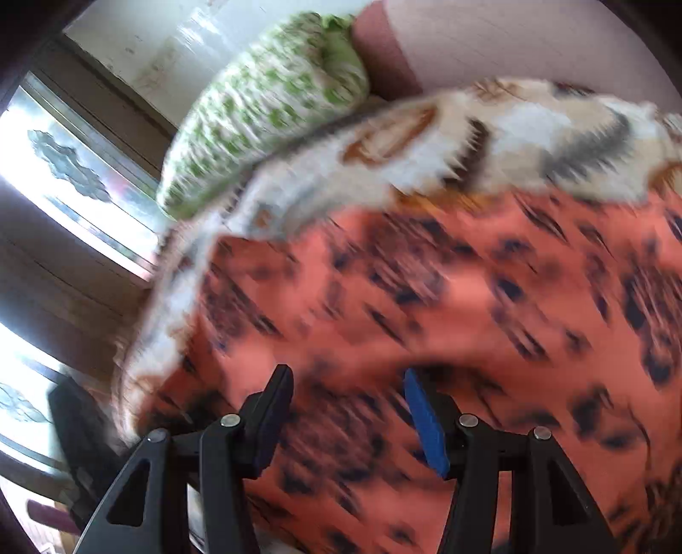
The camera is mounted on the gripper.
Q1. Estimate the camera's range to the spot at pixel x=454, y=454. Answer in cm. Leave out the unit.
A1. 6.5

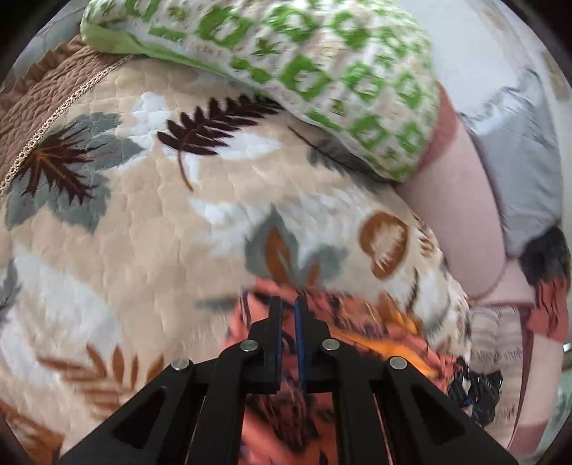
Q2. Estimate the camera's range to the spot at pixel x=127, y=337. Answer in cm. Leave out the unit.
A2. 11.5

